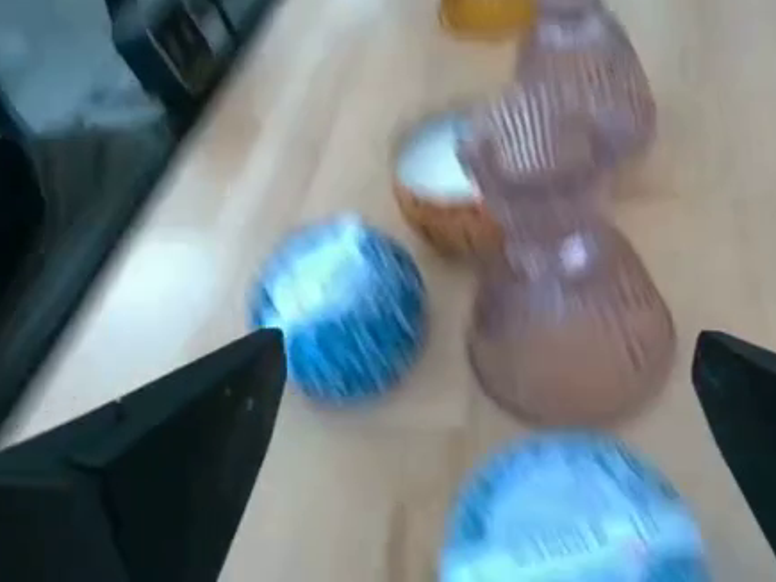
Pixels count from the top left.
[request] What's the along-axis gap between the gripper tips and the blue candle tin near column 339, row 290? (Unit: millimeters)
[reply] About 74mm.
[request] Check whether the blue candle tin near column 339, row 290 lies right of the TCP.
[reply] No.
